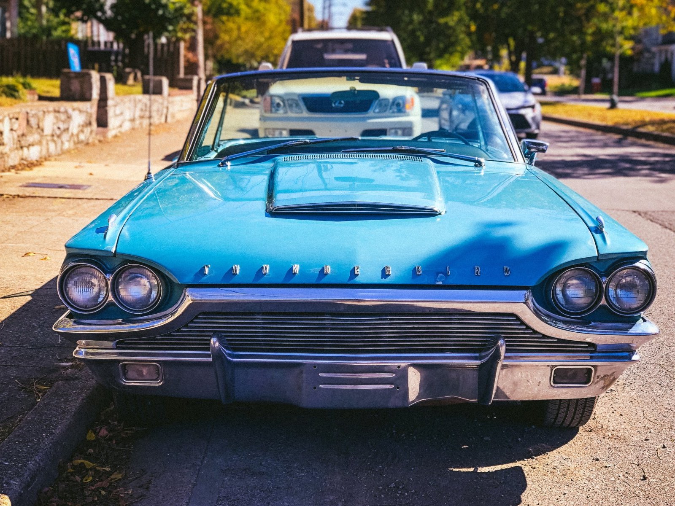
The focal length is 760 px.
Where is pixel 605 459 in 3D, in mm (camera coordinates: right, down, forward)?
(1056, 815, 3006)

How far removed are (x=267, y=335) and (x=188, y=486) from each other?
2.20ft

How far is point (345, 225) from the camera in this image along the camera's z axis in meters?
2.77

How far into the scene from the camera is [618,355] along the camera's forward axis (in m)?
2.67

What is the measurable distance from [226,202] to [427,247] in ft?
2.84

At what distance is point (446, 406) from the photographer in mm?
3488

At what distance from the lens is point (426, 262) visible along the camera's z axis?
102 inches

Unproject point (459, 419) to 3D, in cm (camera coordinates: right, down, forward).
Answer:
(53, 73, 335)

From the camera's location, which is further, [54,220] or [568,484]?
[54,220]

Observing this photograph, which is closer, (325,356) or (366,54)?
(325,356)

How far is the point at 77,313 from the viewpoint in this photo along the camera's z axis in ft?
8.82

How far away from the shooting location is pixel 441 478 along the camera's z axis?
2.85 metres

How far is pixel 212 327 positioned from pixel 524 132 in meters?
12.7

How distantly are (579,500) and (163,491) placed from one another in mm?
1491

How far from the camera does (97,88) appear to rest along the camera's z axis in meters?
12.6

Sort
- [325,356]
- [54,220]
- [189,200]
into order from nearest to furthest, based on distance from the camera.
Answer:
[325,356], [189,200], [54,220]

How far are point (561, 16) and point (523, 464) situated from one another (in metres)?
33.3

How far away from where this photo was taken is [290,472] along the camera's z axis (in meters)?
2.88

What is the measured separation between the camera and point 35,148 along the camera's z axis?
10.1 m

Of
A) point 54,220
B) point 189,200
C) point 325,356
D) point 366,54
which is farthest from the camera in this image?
point 366,54

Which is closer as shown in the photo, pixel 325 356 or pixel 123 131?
pixel 325 356

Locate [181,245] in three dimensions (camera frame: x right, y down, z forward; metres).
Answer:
(-0.55, -0.03, 2.67)

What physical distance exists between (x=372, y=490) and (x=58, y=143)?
954 cm
